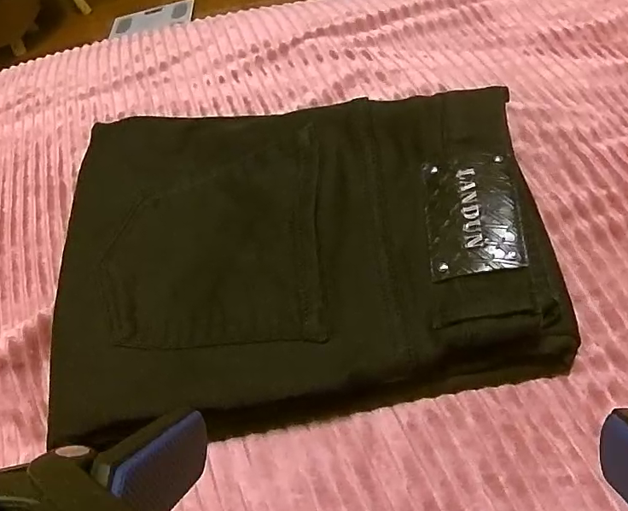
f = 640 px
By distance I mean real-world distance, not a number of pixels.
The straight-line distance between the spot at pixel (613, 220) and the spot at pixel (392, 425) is 21.2 cm.
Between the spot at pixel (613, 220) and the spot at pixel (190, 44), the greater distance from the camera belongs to the spot at pixel (190, 44).
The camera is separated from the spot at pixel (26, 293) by 46.9 cm.
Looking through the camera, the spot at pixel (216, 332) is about 37.7 cm away.
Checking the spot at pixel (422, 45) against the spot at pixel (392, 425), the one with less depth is the spot at pixel (392, 425).
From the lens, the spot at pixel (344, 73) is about 55.4 cm away.
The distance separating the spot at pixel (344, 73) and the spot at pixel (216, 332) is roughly 28.6 cm.
